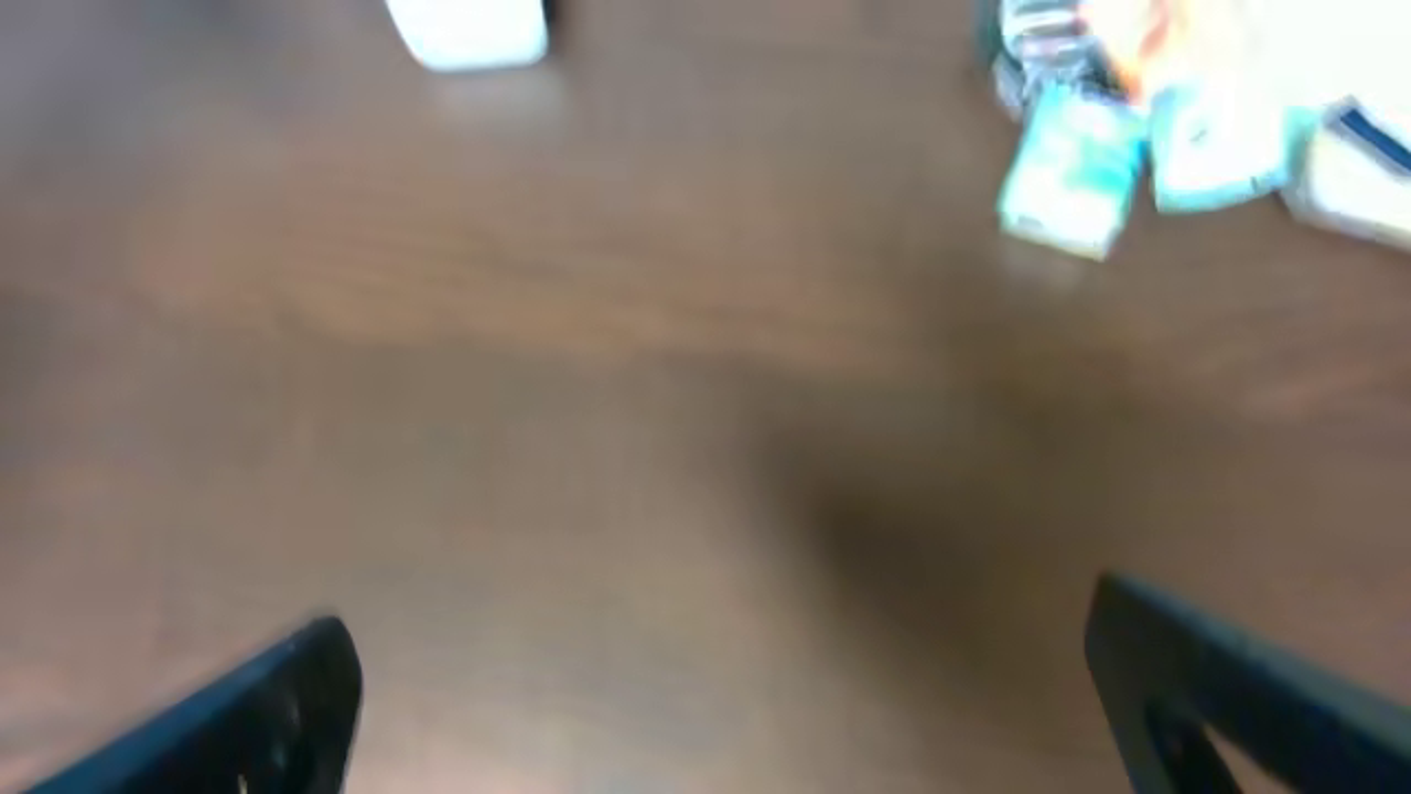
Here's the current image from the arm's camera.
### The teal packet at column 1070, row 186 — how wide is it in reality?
0.053 metres.

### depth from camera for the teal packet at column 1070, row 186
0.332 metres.

